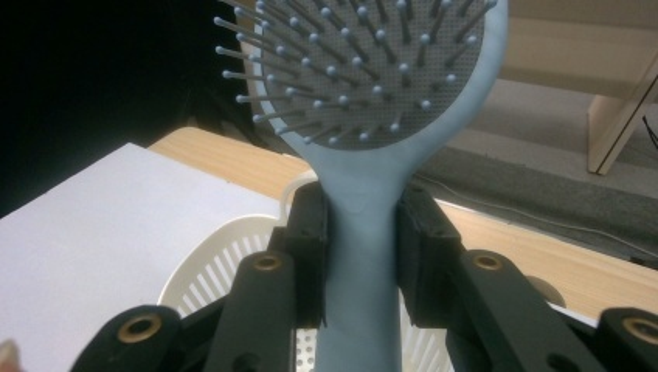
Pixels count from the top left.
how far between the hairbrush at (x=365, y=225) and the spot at (x=529, y=121)
~191.3cm
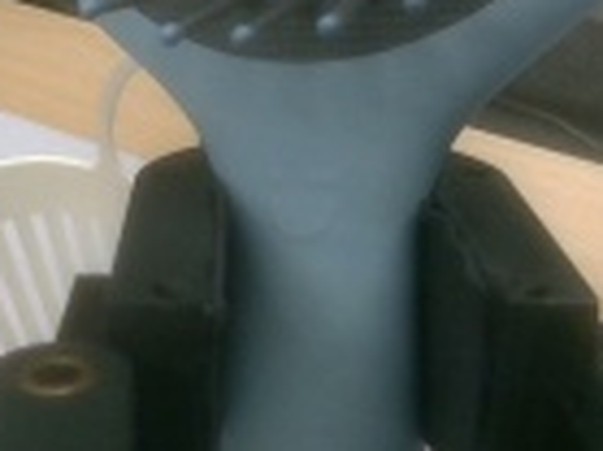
how far between the spot at (x=501, y=271) and the spot at (x=379, y=357)
~1.7cm
